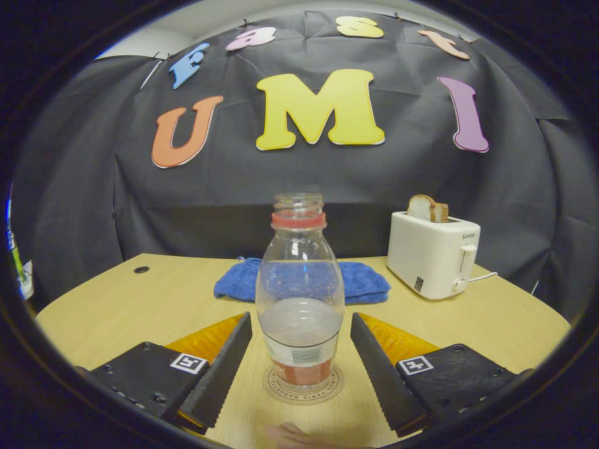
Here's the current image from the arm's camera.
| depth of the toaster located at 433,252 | 11.8 inches |
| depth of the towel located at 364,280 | 14.8 inches |
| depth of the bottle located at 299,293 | 4.5 inches |
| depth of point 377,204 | 19.5 inches |
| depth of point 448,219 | 13.7 inches |
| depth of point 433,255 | 11.8 inches |
